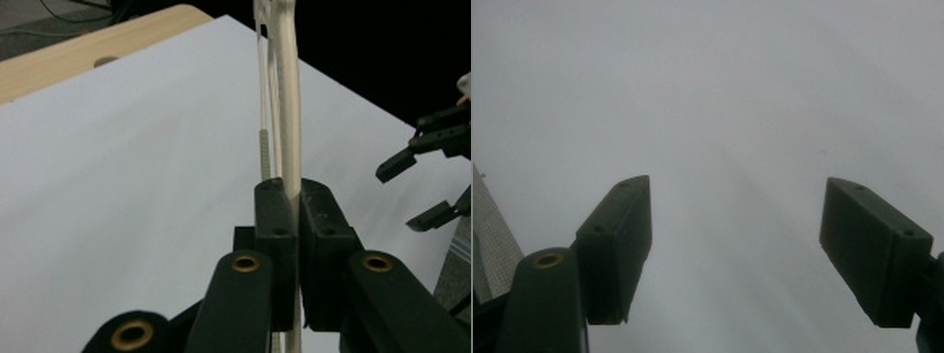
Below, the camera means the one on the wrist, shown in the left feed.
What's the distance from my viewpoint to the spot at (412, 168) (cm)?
Maybe 47.7cm.
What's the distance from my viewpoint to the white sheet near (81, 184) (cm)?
Maybe 36.4cm.
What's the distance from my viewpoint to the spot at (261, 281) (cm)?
Maybe 6.5cm.
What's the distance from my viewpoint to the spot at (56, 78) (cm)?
Maybe 48.4cm.
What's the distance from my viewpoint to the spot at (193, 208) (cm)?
Maybe 37.1cm.
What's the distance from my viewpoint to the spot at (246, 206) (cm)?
Maybe 38.6cm.
